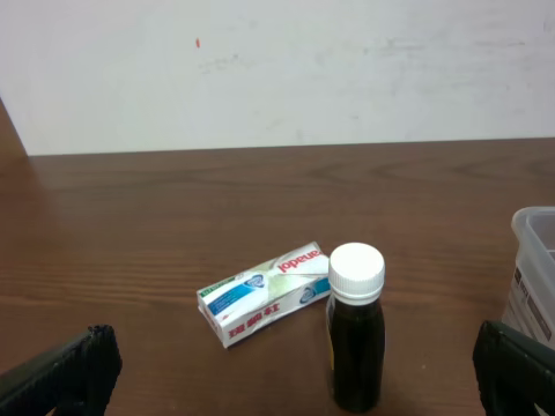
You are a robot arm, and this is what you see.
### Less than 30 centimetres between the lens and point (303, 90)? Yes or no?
no

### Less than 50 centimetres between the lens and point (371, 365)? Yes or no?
yes

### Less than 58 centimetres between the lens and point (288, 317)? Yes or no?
yes

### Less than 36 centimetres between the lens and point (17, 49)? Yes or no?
no

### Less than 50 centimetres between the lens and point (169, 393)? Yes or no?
yes

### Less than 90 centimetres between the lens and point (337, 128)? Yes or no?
yes

